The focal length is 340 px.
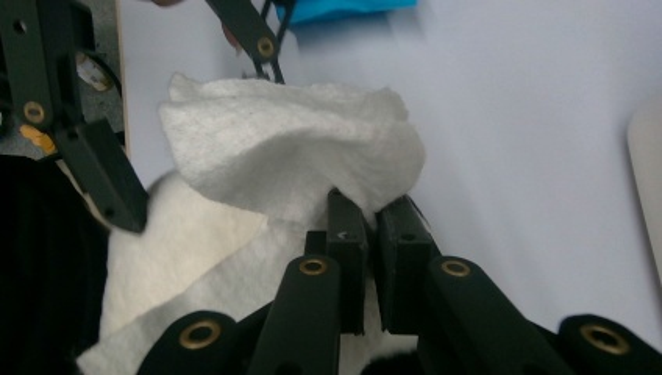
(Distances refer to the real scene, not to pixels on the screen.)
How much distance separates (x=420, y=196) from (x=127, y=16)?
1.026 feet

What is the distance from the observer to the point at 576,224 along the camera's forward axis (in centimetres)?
22.5

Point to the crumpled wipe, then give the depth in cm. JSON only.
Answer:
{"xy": [288, 152], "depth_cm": 8.6}

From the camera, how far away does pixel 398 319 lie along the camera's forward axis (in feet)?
0.247

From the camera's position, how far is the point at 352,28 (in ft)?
0.971

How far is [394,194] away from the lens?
3.68 inches

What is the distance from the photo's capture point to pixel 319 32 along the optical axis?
29.7 cm

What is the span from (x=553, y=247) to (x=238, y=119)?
0.739ft

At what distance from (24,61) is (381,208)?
112mm

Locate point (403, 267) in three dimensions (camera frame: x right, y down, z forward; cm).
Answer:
(1.6, 1.7, 7.3)

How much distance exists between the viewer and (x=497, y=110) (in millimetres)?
259

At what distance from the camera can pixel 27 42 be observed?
98 mm

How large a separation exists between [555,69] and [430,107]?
0.352ft

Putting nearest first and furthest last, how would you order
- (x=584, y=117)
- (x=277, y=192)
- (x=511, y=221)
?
1. (x=277, y=192)
2. (x=511, y=221)
3. (x=584, y=117)

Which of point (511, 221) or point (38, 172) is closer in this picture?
point (511, 221)

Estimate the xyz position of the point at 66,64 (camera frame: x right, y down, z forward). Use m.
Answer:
(-0.084, -0.039, 0.107)

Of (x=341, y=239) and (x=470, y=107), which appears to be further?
(x=470, y=107)

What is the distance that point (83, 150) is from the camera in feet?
0.357
